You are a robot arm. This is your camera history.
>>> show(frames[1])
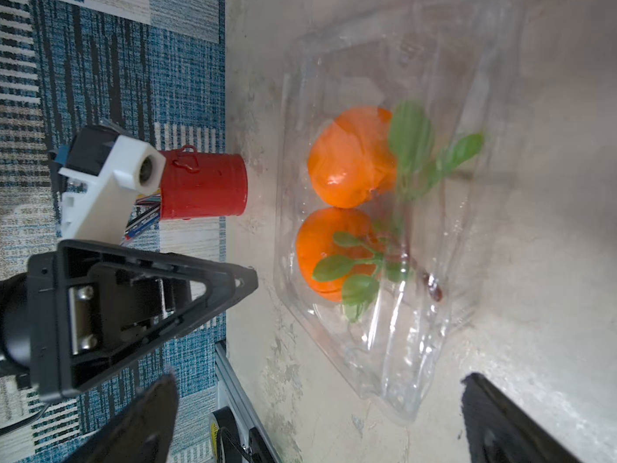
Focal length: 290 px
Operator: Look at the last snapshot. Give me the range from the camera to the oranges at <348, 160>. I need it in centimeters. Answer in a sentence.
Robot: The z-distance from the camera to the oranges at <348, 160> is 18.1 cm.
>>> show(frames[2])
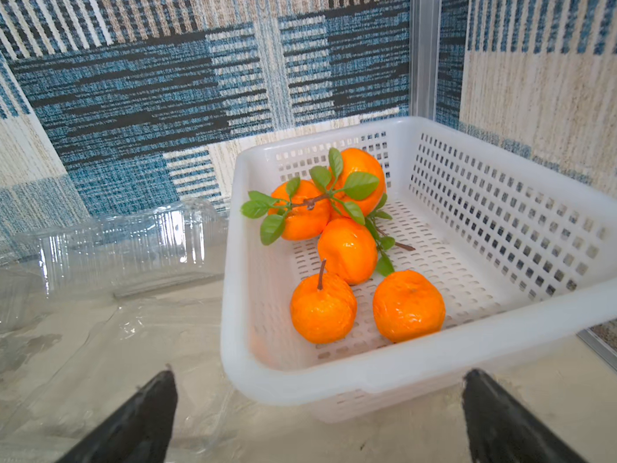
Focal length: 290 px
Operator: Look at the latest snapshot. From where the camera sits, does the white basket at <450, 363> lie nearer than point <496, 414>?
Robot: nope
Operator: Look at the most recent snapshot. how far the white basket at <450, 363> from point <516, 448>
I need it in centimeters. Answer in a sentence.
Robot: Point <516, 448> lies at a distance from the white basket at <450, 363> of about 5.9 cm.
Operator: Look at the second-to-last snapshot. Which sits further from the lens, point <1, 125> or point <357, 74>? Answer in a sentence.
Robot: Comparing how far point <357, 74> and point <1, 125> are from the camera, the farther is point <1, 125>.
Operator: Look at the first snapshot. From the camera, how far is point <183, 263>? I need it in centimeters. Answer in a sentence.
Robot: The depth of point <183, 263> is 15.9 cm.
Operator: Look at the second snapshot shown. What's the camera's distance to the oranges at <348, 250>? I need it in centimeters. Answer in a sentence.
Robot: Along the camera's viewing axis, the oranges at <348, 250> is 27.2 cm out.
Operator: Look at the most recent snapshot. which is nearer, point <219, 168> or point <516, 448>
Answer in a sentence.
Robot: When point <219, 168> and point <516, 448> are compared by distance to the camera, the closer is point <516, 448>.
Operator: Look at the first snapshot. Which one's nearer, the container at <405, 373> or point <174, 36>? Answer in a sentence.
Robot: Of the container at <405, 373> and point <174, 36>, the lower depth value goes to the container at <405, 373>.
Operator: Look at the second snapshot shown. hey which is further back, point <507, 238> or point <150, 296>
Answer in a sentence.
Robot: Comparing point <150, 296> and point <507, 238>, the more distant object is point <150, 296>.
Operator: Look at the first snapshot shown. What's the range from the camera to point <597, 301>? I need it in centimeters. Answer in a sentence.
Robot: Point <597, 301> appears at a camera distance of 12.2 cm.
